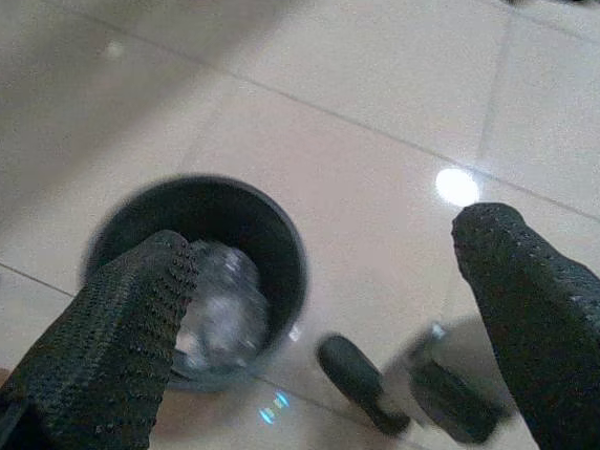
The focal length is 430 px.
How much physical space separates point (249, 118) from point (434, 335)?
0.552 meters

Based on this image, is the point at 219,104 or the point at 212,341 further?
the point at 219,104

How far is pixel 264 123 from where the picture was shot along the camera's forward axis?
809mm

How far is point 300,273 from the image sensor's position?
467mm

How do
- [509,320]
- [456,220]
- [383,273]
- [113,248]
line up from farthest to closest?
[383,273] → [113,248] → [456,220] → [509,320]

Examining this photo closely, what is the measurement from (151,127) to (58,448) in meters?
0.806

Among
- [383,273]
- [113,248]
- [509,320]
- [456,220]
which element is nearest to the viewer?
[509,320]

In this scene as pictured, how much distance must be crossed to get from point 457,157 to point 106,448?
2.815 feet

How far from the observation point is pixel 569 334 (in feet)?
0.215

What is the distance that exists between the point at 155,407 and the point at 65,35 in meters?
0.967

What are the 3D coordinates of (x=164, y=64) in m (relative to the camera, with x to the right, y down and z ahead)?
(-0.269, -0.318, 0.833)

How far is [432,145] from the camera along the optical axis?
0.838 m

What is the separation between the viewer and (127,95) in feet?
2.659

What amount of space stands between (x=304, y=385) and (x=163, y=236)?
0.588 meters

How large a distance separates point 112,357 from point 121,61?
2.944ft

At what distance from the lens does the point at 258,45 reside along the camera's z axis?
866mm

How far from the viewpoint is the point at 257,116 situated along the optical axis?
0.812 meters

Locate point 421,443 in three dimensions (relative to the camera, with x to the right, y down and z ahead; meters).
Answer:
(0.176, 0.317, 0.631)

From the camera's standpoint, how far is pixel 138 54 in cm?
83.5

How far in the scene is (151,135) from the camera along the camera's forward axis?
0.789 m

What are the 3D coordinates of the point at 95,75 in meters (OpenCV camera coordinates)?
(-0.398, -0.293, 0.818)

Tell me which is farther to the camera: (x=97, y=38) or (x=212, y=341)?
(x=97, y=38)

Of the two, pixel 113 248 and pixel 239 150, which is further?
pixel 239 150
